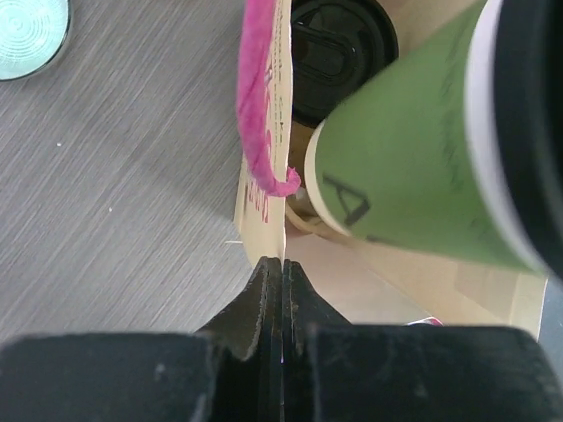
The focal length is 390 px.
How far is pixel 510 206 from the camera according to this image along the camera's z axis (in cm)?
7.5

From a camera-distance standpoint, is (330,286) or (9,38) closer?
(9,38)

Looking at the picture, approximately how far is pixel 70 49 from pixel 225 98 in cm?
13.9

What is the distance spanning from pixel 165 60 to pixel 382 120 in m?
0.30

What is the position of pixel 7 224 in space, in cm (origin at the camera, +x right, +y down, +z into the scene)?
(-25.2, 1.3, 36.3)

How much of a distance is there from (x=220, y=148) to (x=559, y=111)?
0.33m

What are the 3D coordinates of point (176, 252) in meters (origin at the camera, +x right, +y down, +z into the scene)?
(-0.104, 0.041, 0.393)

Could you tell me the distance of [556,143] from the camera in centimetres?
6.8

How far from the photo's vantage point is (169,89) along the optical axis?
0.36 metres

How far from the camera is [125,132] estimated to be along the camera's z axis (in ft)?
1.20

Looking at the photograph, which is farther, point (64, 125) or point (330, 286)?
point (330, 286)

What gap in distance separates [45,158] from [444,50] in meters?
0.37

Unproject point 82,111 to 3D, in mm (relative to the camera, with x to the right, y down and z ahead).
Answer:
(-179, -90, 356)

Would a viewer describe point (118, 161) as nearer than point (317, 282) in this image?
Yes

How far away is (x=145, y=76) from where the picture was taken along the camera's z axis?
1.178ft

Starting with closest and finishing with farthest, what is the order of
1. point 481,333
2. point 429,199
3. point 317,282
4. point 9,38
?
point 481,333, point 429,199, point 9,38, point 317,282

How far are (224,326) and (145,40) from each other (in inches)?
13.47

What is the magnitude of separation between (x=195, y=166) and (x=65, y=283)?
170 millimetres

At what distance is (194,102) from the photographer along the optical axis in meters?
0.37

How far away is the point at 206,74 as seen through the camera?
367 mm

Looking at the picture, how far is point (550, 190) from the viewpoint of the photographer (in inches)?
2.68

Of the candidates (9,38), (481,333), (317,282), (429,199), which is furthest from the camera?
(317,282)

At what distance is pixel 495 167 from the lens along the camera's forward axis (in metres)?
0.07
